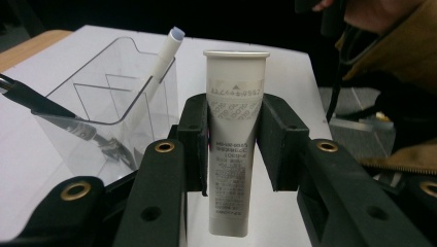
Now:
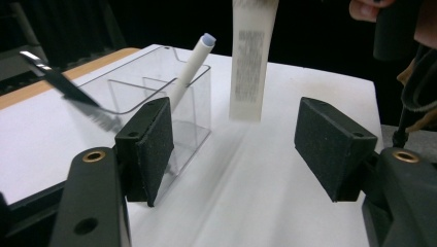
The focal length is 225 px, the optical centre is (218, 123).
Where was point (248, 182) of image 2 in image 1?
hidden
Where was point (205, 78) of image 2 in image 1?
[172, 70]
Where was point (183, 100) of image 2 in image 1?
[156, 96]
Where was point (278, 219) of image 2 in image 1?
[257, 188]
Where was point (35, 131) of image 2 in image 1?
out of view
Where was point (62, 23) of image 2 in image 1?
out of view
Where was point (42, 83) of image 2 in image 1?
out of view
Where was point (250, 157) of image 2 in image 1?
hidden
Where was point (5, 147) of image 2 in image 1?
out of view
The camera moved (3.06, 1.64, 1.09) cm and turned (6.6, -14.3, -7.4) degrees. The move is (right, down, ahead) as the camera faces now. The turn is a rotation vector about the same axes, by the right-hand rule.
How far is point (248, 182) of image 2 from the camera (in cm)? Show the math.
In image 1: hidden, so can't triangulate
Depth by eye ≈ 22.3 cm
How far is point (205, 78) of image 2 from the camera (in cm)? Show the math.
In image 1: (172, 70)
Lens distortion: small
Without the rotation = (172, 70) rotated by (-6.6, 14.3, 7.4) degrees = (234, 96)
Disparity in x = 234 − 205 = 29 px
Pixels from centre = 234 − 218 = 16 px
Depth = (focal length × move right − pixels from centre × move ahead) ÷ disparity = (225 × 3.06 − 16 × 1.09) ÷ 29 = (688.5 − 17.44) ÷ 29 = 671.06 ÷ 29 = 23.1 cm
